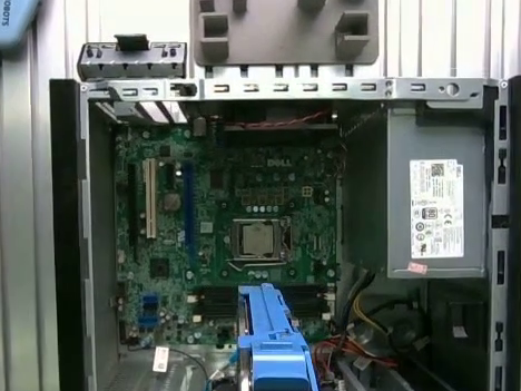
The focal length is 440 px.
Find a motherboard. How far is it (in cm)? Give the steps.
Pixel: (219, 215)
Endpoints: (117, 234), (337, 240)
Apparent size = √((337 - 117)² + (240 - 234)²) = 220 px
Real size ≈ 24.2 cm
Depth = focal length × real size / apparent size = 440 × 24.2 / 220 = 48.4 cm
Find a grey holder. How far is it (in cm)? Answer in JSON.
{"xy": [261, 12], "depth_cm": 48.8}
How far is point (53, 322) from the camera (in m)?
0.51
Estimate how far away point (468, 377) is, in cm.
38.5
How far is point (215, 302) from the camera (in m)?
0.48
